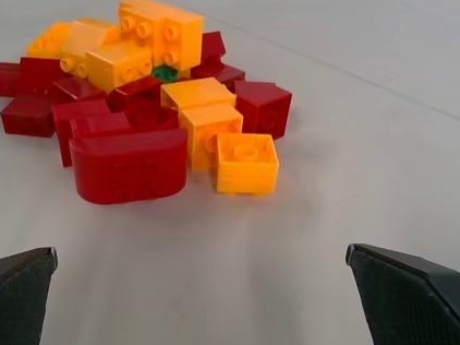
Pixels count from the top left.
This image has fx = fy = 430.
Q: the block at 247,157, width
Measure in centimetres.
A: 3.0 centimetres
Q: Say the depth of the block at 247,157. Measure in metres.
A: 0.216 metres
